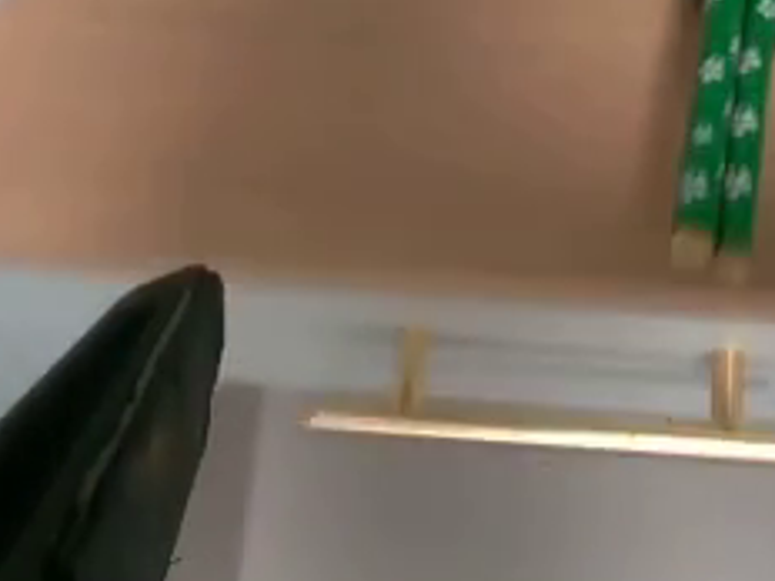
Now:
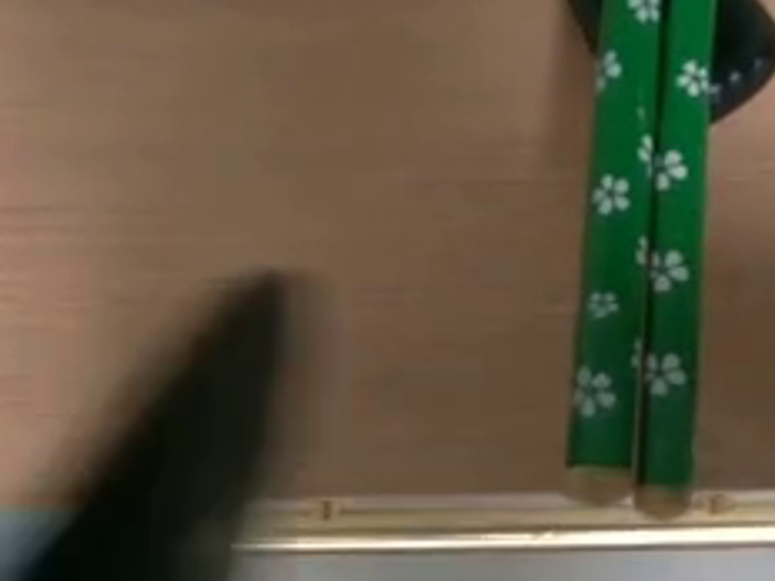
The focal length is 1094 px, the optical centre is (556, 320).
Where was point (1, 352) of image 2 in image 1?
[243, 165]
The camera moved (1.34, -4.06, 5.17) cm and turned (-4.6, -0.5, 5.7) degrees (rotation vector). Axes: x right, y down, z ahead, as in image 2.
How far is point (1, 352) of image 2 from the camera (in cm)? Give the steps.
Match in image 1: (243, 165)
Lens distortion: small
Without the rotation = (243, 165) rotated by (4.6, 0.5, -5.7) degrees = (231, 107)
Disparity in y = 107 - 352 = -245 px
Pixels from centre = 107 - 320 = -213 px
Depth = (focal length * move down - pixels from centre * move ahead) / disparity = (1094 * (-4.06) - (-213) * 5.17) / (-245) = (-4441.64 - (-1101.21)) / (-245) = -3340.43 / (-245) = 13.6 cm
